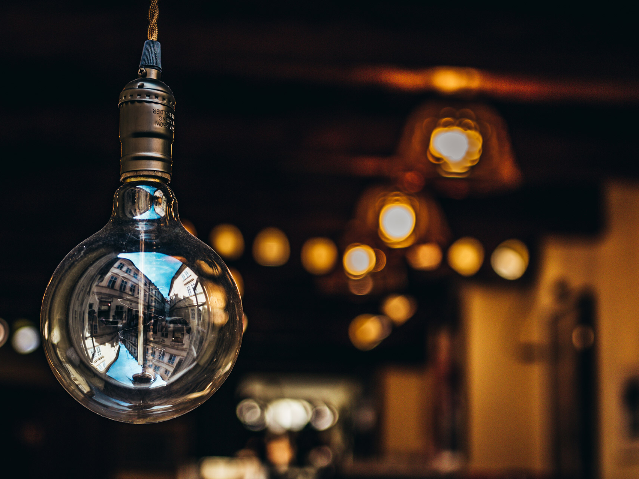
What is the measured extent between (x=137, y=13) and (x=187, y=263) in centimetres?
348

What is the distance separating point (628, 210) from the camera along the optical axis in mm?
7272

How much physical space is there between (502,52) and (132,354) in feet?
11.9

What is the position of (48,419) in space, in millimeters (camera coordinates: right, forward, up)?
(-4412, 15935, -2930)

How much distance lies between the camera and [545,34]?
13.7 feet

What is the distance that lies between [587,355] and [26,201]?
4.76m

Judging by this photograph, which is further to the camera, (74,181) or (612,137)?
(74,181)

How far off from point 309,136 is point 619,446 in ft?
11.8

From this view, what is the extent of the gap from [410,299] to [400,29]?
7931mm

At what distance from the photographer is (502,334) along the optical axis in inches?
410

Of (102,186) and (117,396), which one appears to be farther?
(102,186)

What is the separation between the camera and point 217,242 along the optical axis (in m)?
9.04

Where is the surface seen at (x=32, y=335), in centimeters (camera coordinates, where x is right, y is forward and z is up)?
(-449, 1534, -150)

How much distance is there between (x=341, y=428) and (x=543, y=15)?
66.6ft

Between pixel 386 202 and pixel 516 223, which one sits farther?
pixel 516 223

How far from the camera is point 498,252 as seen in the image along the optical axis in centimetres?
938

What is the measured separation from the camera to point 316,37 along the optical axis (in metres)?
4.16

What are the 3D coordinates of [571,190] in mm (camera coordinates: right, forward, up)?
(2039, 7940, 399)

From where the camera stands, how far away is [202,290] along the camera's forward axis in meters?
0.78

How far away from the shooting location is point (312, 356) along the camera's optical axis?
1859 cm

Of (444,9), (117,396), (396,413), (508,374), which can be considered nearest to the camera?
(117,396)

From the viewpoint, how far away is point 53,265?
34.4 feet

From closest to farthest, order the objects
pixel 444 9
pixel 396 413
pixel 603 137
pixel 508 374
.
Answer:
pixel 444 9 → pixel 603 137 → pixel 508 374 → pixel 396 413
